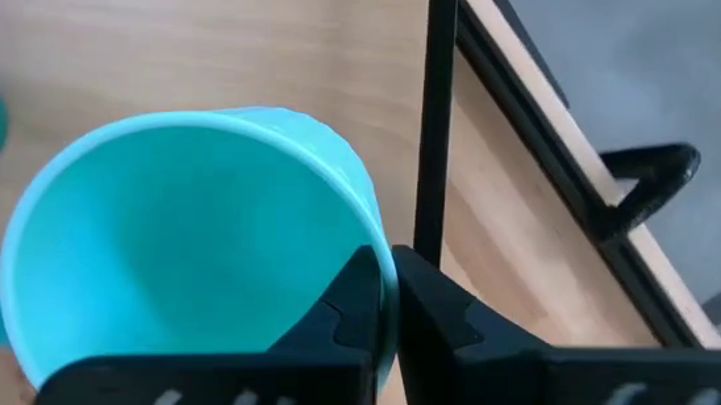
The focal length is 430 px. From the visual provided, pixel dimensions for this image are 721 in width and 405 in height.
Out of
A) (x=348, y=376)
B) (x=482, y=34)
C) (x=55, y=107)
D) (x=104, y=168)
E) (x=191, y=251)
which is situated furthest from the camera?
(x=482, y=34)

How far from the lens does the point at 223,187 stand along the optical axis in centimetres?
13.5

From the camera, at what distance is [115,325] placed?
11.4 centimetres

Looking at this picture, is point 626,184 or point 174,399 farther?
point 626,184

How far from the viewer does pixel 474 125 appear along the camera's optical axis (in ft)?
1.16

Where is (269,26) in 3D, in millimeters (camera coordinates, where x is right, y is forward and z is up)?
(-47, 212, 89)

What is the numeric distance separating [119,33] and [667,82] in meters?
1.48

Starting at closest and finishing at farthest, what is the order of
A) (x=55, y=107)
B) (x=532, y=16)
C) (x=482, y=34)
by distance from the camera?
1. (x=55, y=107)
2. (x=482, y=34)
3. (x=532, y=16)

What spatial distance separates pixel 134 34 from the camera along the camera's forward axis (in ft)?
0.65

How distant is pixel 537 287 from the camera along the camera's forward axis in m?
0.37

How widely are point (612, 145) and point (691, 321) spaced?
104.2cm

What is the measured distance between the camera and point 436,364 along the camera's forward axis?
6.8cm

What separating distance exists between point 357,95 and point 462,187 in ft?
0.57

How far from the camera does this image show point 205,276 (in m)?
0.14

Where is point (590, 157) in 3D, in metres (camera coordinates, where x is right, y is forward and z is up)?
(0.182, 0.342, 0.036)

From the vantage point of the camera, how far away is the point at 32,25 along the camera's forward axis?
7.81 inches

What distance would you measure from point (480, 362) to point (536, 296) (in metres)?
0.34

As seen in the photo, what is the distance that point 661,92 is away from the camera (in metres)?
1.25

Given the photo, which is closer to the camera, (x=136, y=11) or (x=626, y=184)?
(x=136, y=11)

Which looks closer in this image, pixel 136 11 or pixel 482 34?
pixel 136 11

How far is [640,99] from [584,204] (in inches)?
44.85

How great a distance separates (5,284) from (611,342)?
0.41 meters

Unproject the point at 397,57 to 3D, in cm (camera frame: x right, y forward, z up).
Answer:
(1.9, 21.6, 7.4)
